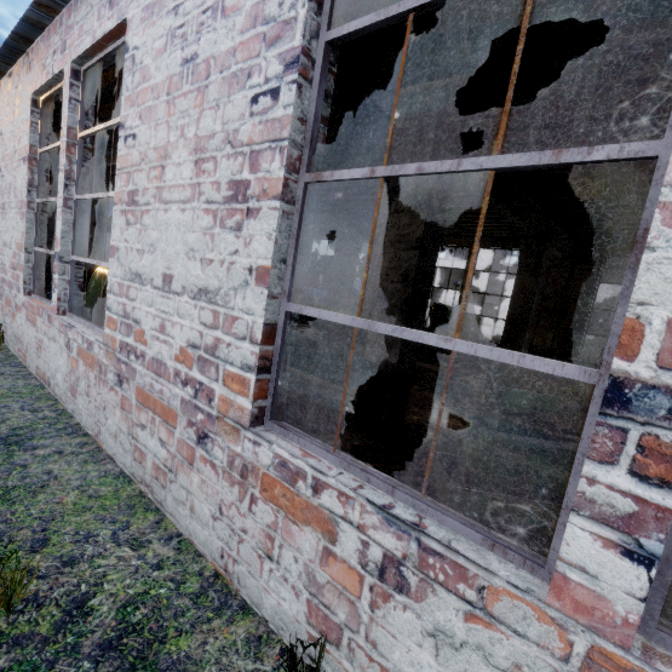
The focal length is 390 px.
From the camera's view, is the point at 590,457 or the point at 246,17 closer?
the point at 590,457

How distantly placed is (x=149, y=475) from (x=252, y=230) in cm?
239

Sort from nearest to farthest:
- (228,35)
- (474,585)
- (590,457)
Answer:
1. (590,457)
2. (474,585)
3. (228,35)

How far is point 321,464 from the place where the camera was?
2.14 m

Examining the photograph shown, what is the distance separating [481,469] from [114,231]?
13.0ft

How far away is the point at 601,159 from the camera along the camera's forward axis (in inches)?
55.7

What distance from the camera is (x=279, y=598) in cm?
227

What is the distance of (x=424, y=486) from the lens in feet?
13.8

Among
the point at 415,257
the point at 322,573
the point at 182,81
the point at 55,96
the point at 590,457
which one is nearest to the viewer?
the point at 590,457

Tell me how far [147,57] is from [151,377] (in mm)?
2811

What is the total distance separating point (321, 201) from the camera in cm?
1226

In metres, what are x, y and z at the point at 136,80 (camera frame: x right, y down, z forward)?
(-1.84, -2.34, 3.55)

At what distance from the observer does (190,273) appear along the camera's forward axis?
292 cm

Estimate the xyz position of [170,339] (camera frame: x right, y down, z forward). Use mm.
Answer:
(-1363, 35, 3121)

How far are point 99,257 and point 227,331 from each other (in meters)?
13.1

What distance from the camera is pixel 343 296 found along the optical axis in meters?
13.6

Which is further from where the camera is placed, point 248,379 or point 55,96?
point 55,96

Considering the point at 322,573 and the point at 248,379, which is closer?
the point at 322,573

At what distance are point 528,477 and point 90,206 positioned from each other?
1463cm

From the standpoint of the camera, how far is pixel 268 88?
2.37 metres

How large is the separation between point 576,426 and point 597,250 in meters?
6.65

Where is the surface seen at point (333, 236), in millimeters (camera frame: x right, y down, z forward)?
(-147, -4563, 18084)

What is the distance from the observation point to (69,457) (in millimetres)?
3758
